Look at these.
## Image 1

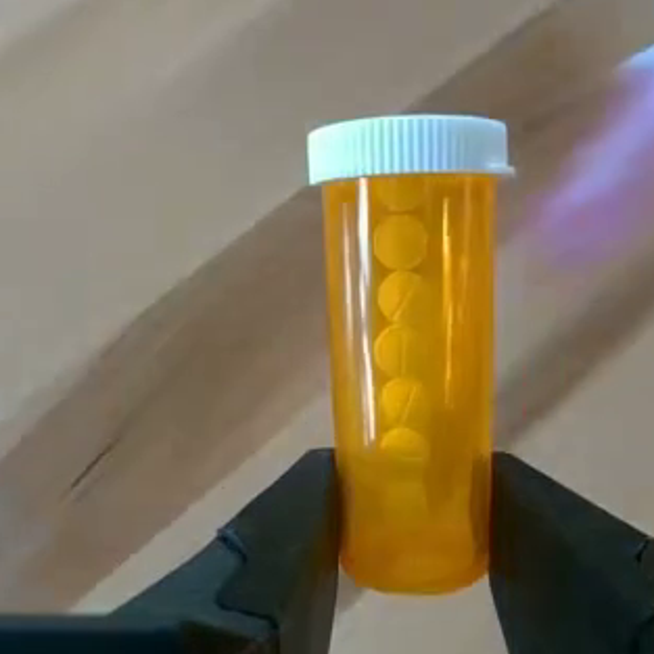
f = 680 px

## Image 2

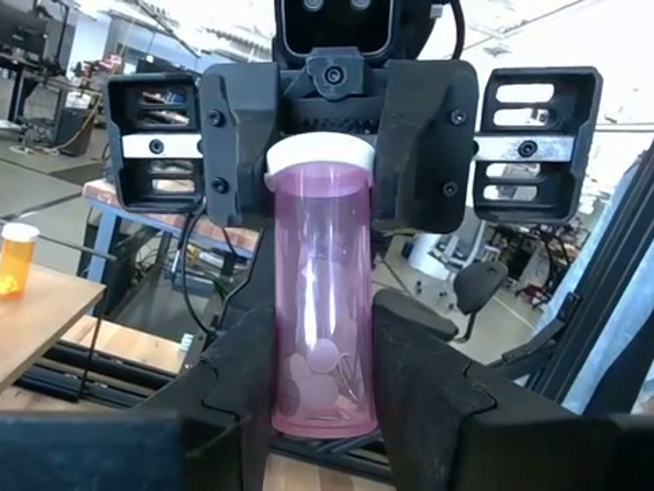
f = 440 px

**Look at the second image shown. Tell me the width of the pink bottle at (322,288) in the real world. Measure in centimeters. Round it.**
2

